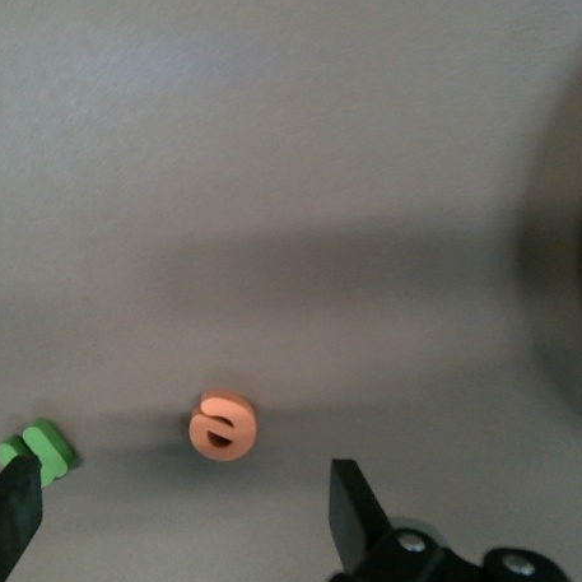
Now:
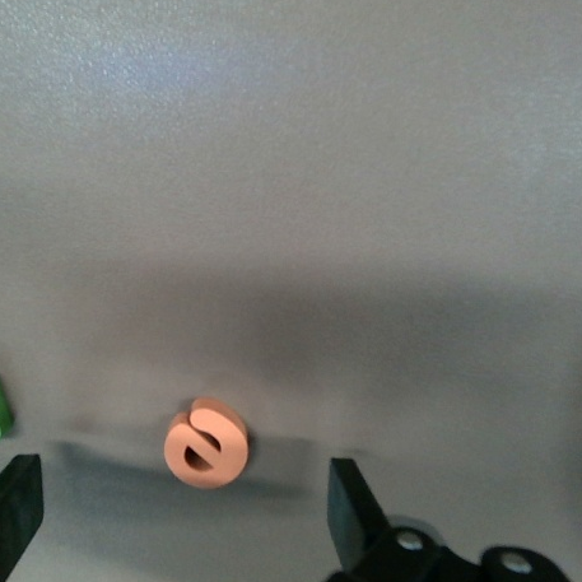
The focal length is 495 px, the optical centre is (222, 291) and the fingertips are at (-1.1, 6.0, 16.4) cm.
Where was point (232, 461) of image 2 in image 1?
[245, 434]
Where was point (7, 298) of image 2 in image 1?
[39, 363]
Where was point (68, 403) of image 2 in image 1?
[110, 426]
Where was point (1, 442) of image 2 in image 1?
[70, 472]
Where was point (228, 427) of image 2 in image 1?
[233, 407]
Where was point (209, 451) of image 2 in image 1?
[225, 430]
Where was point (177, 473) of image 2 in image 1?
[205, 453]
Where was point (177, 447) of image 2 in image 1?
[200, 434]
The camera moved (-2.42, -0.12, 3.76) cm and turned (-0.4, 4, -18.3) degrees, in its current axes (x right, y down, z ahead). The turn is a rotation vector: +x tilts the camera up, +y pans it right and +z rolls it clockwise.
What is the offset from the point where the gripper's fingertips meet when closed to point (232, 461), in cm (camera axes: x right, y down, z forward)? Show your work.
Same point in image 1: (245, 434)
Lens distortion: small
With the camera's turn undone = (245, 434) rotated by (0.4, -4, 18.3) degrees = (165, 425)
Parallax in x = 165 - 232 = -67 px
Pixels from centre = 165 - 222 = -57 px
Depth = (focal length * move right - pixels from centre * move ahead) / parallax = (495 * (-2.42) - (-57) * 3.76) / (-67) = (-1197.9 - (-214.32)) / (-67) = -983.58 / (-67) = 14.7 cm
Right of the camera = (x - centre x) * depth / focal length = (232 - 222) * 14.7 / 495 = 0.3 cm
Down from the camera = (y - centre y) * depth / focal length = (461 - 291) * 14.7 / 495 = 5.0 cm
Offset = (right, down, depth) - fingertips = (0.3, 5.0, 14.7) - (-1.1, 6.0, 16.4) = (1.4, -1.0, -1.7) cm
Would closing now pinch that exact spot? maybe
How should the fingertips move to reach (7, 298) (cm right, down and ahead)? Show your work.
Same point in image 1: (39, 363)
Lens distortion: small
With the camera's turn undone = (39, 363) rotated by (0.4, -4, 18.3) degrees = (-14, 293)
Parallax in x = -14 - 7 = -21 px
Pixels from centre = -14 - 222 = -236 px
Depth = (focal length * move right - pixels from centre * move ahead) / parallax = (495 * (-2.42) - (-236) * 3.76) / (-21) = (-1197.9 - (-887.36)) / (-21) = -310.54 / (-21) = 14.8 cm
Right of the camera = (x - centre x) * depth / focal length = (7 - 222) * 14.8 / 495 = -6.4 cm
Down from the camera = (y - centre y) * depth / focal length = (298 - 291) * 14.8 / 495 = 0.2 cm
Offset = (right, down, depth) - fingertips = (-6.4, 0.2, 14.8) - (-1.1, 6.0, 16.4) = (-5.3, -5.8, -1.6) cm
Would closing now pinch that exact spot? no
